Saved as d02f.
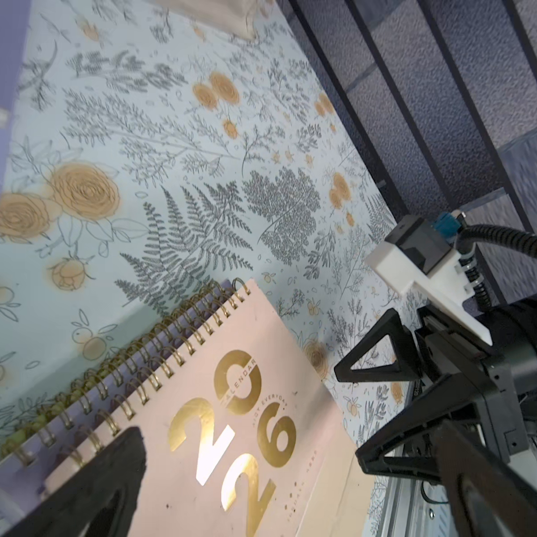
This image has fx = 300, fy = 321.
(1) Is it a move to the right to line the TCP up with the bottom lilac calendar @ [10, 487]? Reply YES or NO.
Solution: NO.
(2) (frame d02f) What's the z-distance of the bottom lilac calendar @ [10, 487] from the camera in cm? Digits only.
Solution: 11.9
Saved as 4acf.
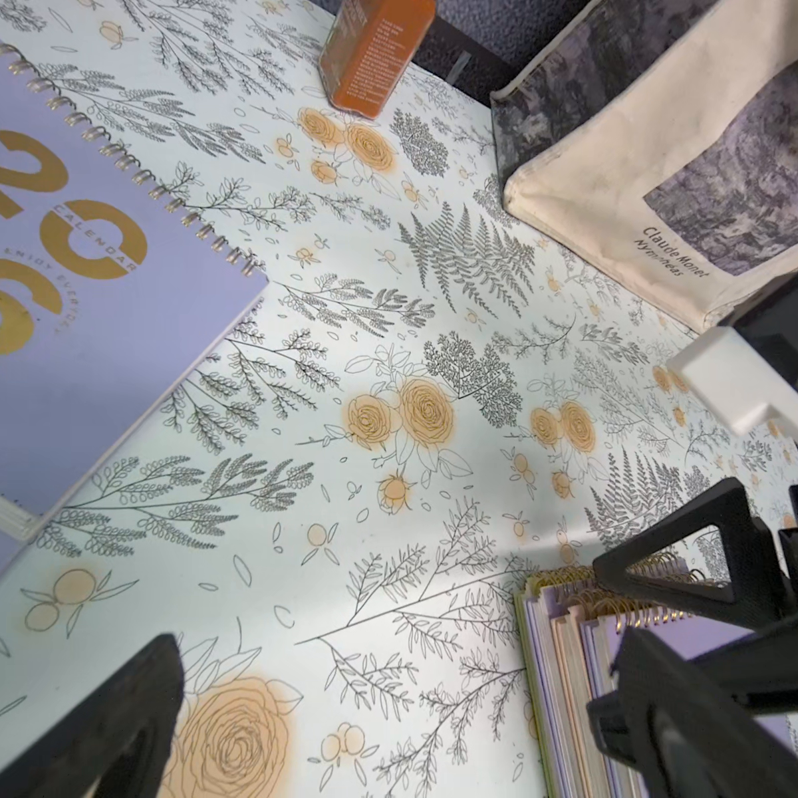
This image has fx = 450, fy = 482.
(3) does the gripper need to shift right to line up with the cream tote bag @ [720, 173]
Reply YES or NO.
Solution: YES.
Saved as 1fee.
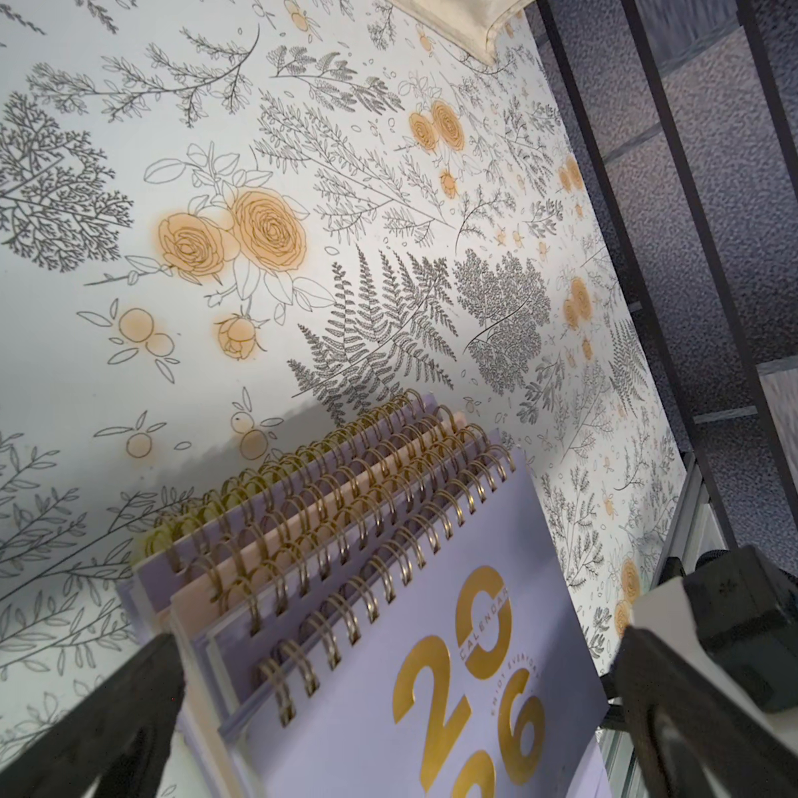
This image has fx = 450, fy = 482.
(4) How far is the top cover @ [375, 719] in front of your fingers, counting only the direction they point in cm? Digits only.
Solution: 1.2
